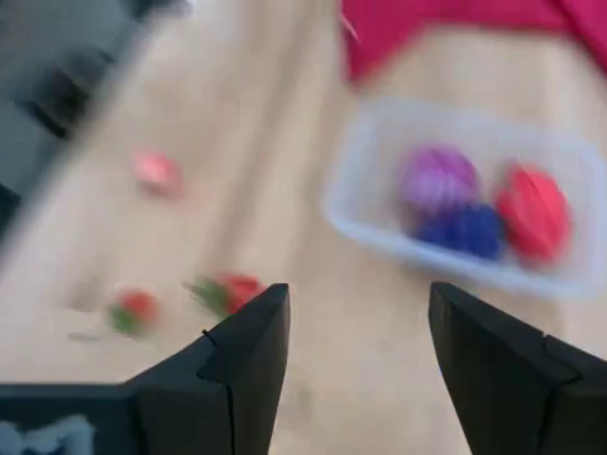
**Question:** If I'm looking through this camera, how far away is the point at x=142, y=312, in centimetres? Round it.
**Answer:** Looks like 29 centimetres.

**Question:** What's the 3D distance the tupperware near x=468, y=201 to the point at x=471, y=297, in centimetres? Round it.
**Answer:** It's about 21 centimetres.

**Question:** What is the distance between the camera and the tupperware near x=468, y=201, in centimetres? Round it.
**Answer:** The tupperware near x=468, y=201 sits about 28 centimetres away.

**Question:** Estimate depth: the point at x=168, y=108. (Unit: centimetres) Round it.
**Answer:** Depth: 40 centimetres.

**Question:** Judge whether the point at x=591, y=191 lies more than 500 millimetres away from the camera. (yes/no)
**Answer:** No

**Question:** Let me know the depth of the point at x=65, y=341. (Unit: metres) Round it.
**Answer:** The depth is 0.29 metres.

